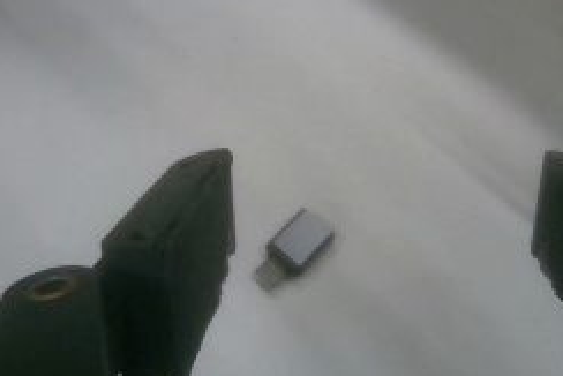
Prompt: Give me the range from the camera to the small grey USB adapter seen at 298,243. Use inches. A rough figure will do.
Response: approx. 6 in

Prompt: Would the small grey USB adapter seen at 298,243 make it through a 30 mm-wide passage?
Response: yes

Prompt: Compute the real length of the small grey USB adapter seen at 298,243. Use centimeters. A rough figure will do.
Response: approx. 3 cm

